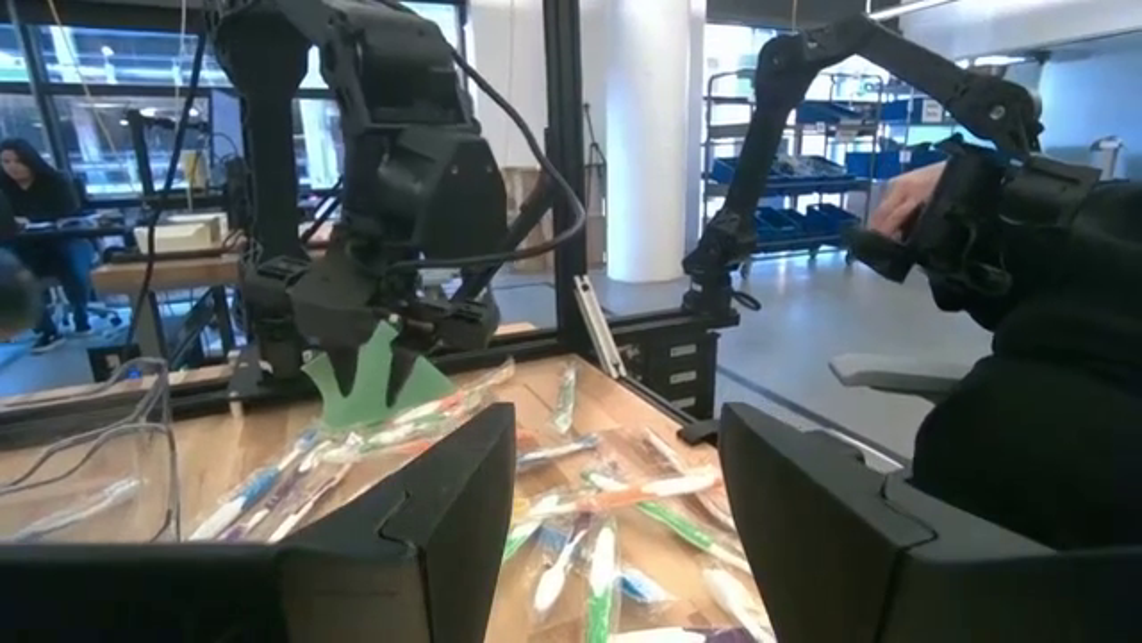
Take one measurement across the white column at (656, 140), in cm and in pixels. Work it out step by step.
Physical span ≈ 60.7 cm
Edges: (606, 140), (687, 141)
Apparent span = sqrt((687 - 606)^2 + (141 - 140)^2) = 81 px
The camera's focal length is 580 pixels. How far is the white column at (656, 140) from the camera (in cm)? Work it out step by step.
Depth = focal length * physical span / apparent span = 580 * 60.7 / 81 = 434.6 cm
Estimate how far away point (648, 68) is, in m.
4.216
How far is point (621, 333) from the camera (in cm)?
82.5
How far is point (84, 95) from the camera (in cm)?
326.8
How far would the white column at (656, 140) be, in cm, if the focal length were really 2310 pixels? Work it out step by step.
Depth = focal length * physical span / apparent span = 2310 * 60.7 / 81 = 1731.1 cm
